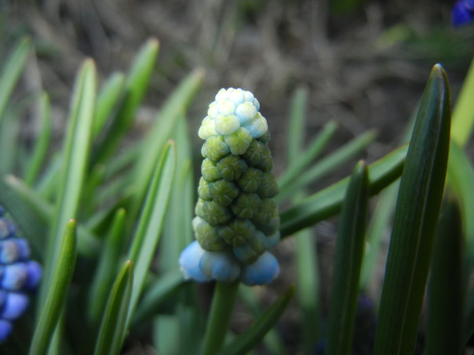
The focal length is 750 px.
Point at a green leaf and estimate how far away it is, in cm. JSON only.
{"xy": [71, 165], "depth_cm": 15.1}
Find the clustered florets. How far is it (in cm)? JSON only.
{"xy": [235, 196], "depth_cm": 11.4}
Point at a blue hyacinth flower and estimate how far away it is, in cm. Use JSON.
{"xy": [261, 270], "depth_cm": 12.2}
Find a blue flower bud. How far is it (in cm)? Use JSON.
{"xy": [192, 262], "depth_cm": 12.4}
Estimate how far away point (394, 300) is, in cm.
11.5
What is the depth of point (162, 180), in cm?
13.5
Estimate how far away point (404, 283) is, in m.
0.11
